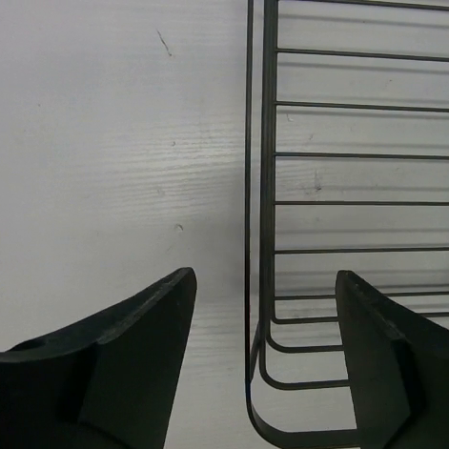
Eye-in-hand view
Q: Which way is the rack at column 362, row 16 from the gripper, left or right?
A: right
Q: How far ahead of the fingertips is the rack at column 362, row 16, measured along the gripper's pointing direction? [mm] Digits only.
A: 179
